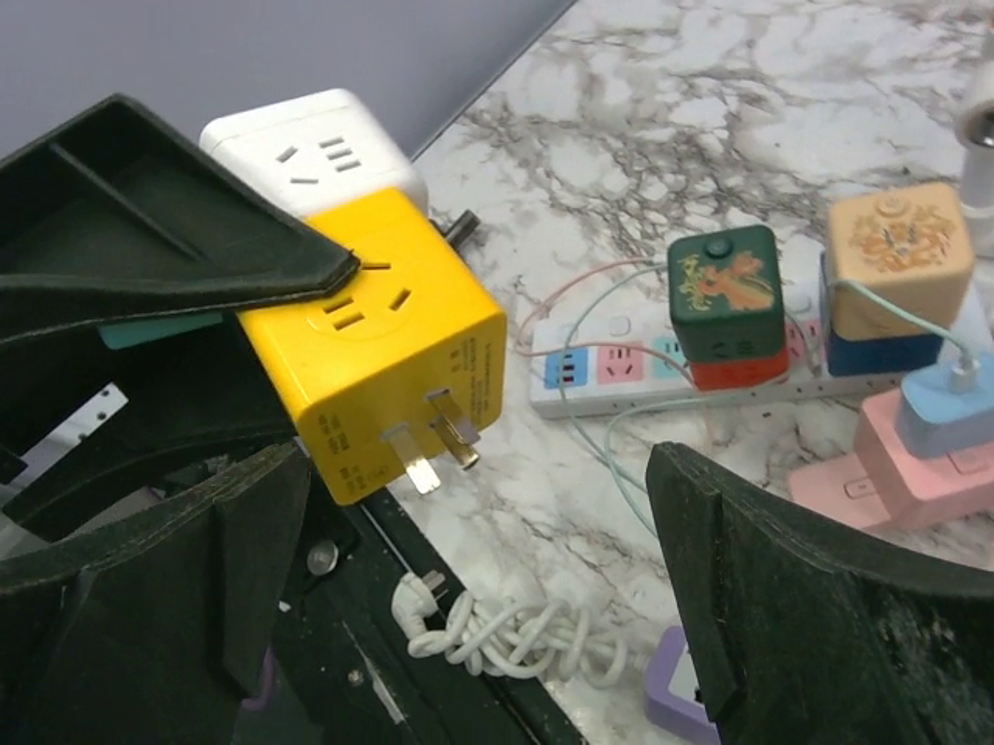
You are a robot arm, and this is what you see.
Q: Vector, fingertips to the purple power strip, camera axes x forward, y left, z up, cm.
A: (17.8, -10.0, -16.1)
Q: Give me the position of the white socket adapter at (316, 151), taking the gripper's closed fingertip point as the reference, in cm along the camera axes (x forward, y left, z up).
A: (3.8, 5.1, 8.9)
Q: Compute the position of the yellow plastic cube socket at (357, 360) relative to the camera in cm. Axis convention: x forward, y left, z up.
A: (14.5, 3.4, 0.4)
